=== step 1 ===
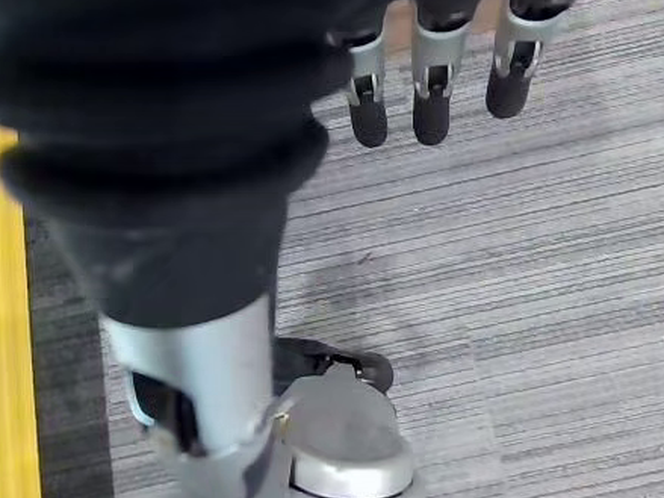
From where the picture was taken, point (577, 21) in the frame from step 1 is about 26 in away.
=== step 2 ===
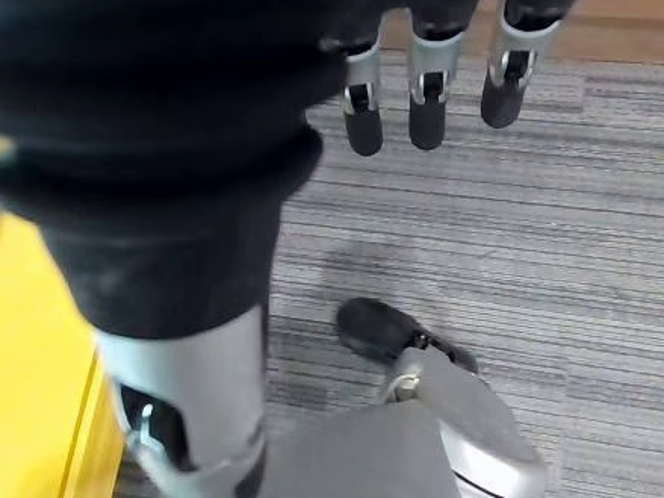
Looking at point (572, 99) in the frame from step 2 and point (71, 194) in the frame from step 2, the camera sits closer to point (71, 194) in the frame from step 2.
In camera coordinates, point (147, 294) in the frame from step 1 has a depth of 3 in.
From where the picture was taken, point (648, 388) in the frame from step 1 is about 22 in away.
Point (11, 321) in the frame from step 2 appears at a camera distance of 18 in.
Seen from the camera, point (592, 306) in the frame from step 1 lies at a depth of 23 in.
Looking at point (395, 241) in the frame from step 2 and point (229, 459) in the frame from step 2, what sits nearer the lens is point (229, 459) in the frame from step 2.
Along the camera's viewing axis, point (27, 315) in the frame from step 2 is 18 in out.
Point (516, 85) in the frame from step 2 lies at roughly 6 in from the camera.
